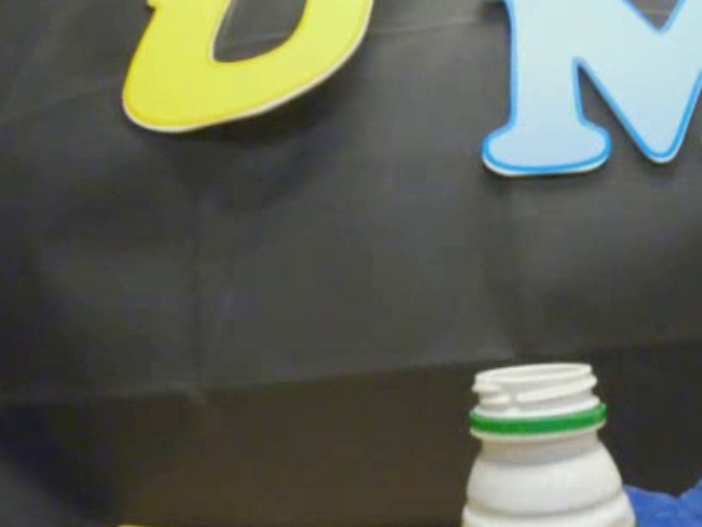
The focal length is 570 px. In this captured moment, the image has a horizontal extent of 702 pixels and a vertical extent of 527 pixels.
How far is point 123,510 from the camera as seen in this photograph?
0.568m

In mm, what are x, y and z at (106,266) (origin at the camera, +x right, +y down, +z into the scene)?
(-293, -12, 612)

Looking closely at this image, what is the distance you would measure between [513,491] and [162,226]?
0.547 meters

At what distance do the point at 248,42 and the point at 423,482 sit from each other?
58.3 centimetres

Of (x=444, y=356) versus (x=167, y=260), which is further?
(x=167, y=260)

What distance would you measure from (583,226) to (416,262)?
0.156m

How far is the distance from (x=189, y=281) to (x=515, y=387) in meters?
0.485

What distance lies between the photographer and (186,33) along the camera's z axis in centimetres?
65.6

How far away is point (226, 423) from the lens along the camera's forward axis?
1.753ft

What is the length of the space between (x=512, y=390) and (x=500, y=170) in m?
0.399

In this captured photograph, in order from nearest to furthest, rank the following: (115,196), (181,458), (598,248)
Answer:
(598,248) → (181,458) → (115,196)

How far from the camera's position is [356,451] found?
0.491 meters

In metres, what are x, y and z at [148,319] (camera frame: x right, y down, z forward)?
(-0.226, 0.056, 0.580)

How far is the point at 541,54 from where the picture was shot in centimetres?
51.5

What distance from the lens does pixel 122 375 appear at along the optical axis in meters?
0.581

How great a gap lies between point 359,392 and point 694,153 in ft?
1.350

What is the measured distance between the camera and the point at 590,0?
1.696 ft

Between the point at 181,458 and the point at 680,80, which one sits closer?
the point at 680,80

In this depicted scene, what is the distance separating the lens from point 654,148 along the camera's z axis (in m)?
0.464

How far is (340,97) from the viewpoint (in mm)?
565

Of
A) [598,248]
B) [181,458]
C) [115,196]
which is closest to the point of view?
[598,248]

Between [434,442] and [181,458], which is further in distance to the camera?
[181,458]

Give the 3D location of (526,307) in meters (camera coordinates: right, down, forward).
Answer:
(0.154, 0.043, 0.469)
